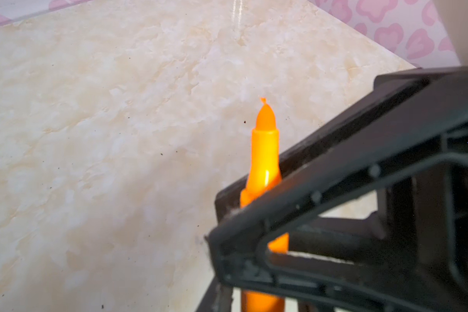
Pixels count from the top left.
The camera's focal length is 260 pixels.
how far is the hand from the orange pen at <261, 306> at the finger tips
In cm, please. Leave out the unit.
1.1
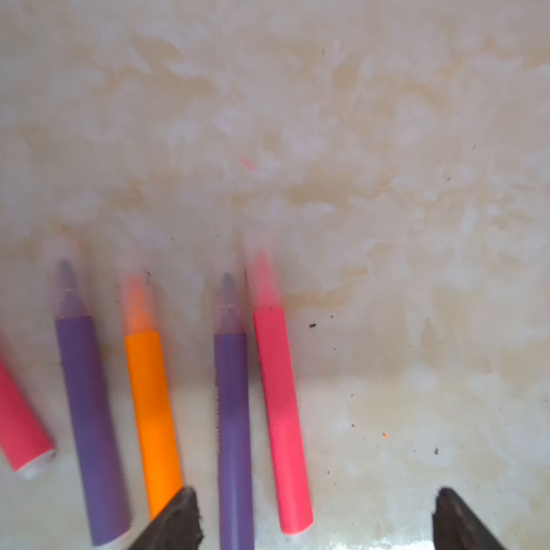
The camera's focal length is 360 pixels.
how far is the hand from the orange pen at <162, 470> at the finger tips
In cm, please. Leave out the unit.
9.5
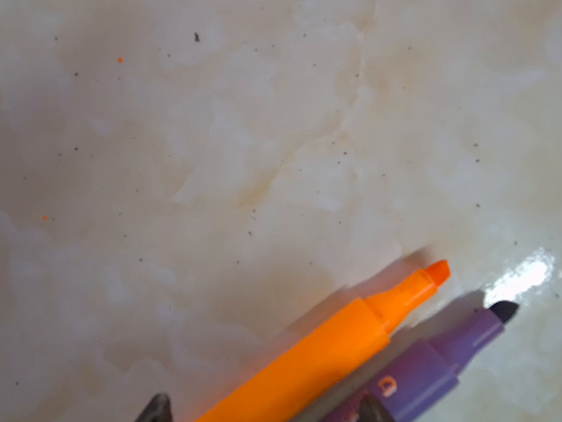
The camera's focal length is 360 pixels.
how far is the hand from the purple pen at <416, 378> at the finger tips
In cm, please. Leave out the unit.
4.6
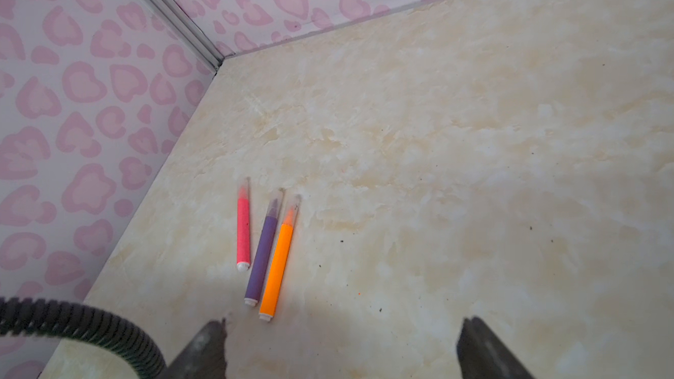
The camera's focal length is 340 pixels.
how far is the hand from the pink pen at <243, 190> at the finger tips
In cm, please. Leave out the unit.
42.5
